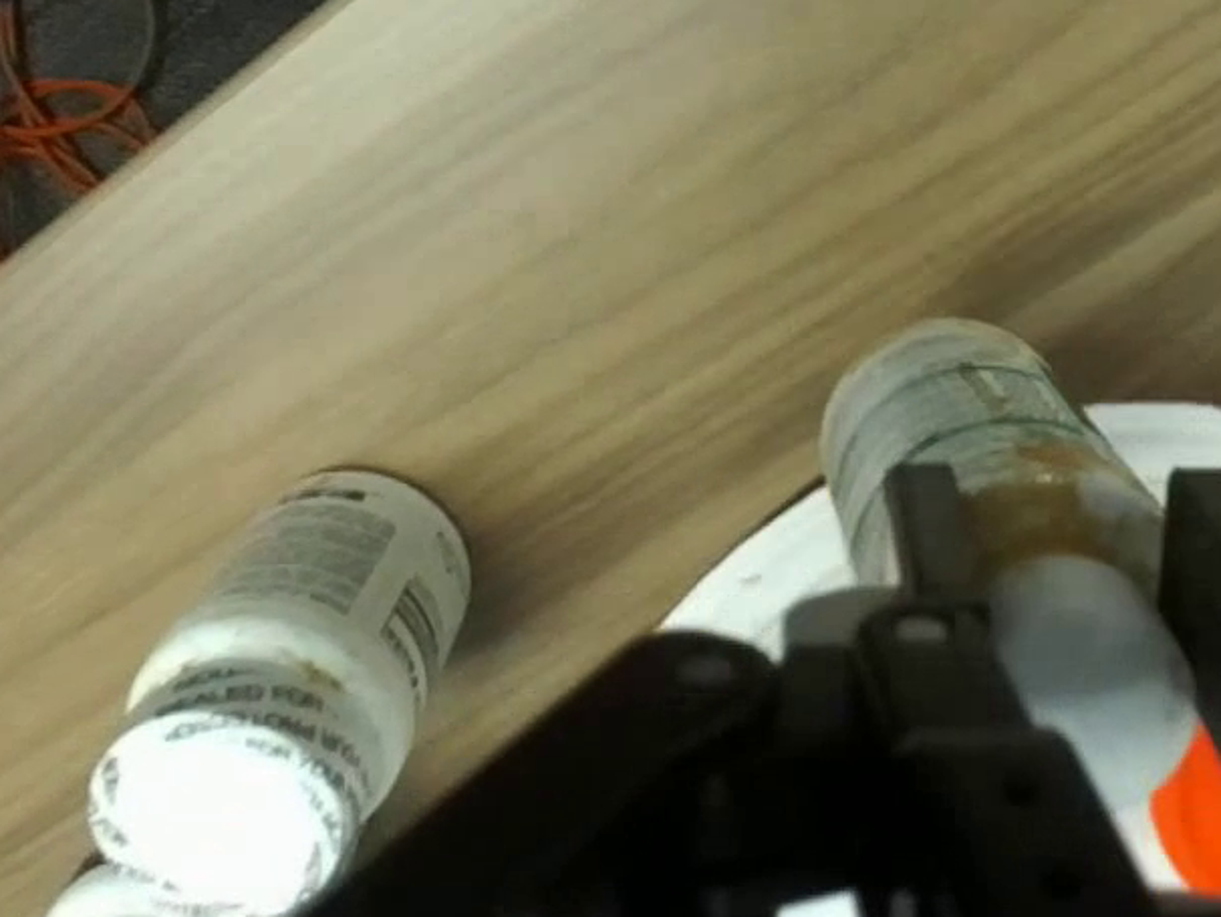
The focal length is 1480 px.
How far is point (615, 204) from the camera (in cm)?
28.1
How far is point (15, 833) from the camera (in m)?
0.332
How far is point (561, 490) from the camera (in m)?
0.302
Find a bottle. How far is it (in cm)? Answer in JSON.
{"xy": [279, 690], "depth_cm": 23.3}
